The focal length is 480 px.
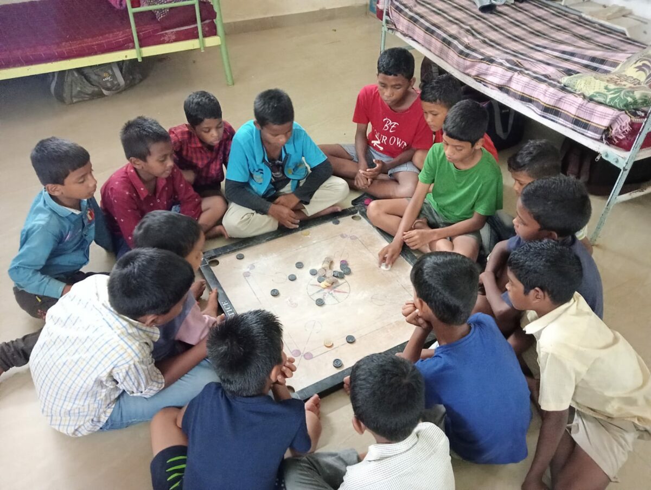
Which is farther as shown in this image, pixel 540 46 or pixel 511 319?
pixel 540 46

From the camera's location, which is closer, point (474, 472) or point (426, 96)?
point (474, 472)

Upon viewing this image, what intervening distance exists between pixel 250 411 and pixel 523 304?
88cm

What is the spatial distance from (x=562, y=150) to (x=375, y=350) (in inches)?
73.0

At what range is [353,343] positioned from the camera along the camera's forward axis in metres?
1.82

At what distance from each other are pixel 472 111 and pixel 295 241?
0.96m

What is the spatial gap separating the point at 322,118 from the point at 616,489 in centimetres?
263

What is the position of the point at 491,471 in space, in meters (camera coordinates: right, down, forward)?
(0.53, 0.72, 1.52)

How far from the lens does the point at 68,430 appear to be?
1.48 m

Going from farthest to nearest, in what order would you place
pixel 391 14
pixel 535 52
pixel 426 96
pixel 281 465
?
pixel 391 14
pixel 535 52
pixel 426 96
pixel 281 465

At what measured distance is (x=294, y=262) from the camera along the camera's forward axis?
215 centimetres

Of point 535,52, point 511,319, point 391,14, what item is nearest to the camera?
point 511,319

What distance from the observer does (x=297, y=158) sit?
7.59ft

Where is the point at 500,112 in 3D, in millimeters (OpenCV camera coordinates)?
(1071, -810, 2908)

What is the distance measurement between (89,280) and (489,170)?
1.60 meters

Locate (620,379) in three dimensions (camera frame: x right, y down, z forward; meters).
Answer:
(0.84, 0.38, 1.36)

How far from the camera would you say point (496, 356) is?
1320 millimetres

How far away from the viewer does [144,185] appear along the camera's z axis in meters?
2.04

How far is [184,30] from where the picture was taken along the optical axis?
3365 mm

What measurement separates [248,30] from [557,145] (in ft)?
10.2

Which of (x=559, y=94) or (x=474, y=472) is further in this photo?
(x=559, y=94)

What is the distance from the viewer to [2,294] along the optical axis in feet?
6.77

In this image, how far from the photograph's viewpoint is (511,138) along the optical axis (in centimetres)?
302
